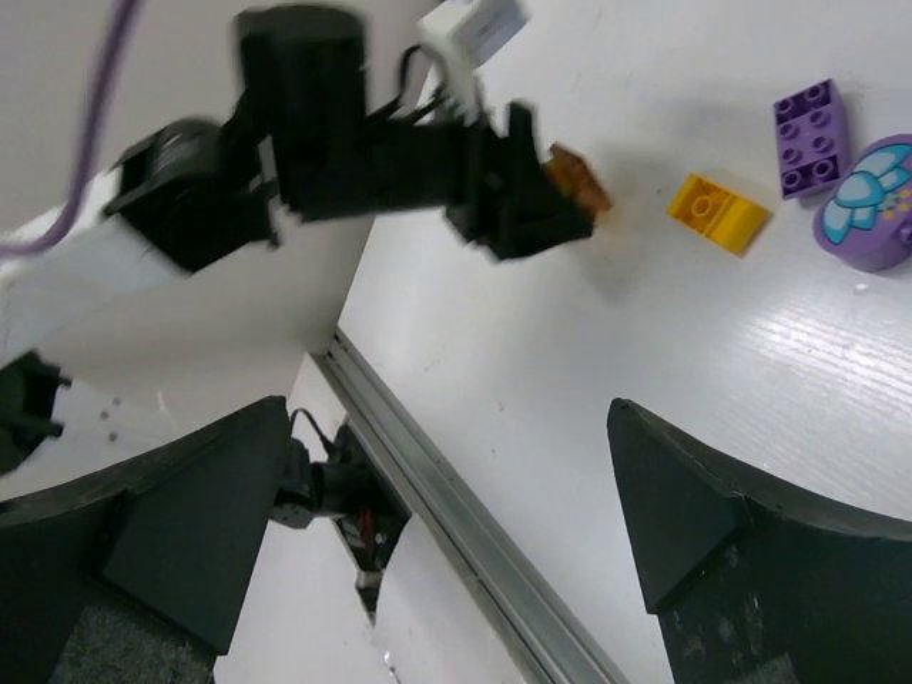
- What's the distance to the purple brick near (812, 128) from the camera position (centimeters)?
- 31.1 centimetres
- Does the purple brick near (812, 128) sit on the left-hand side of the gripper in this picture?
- no
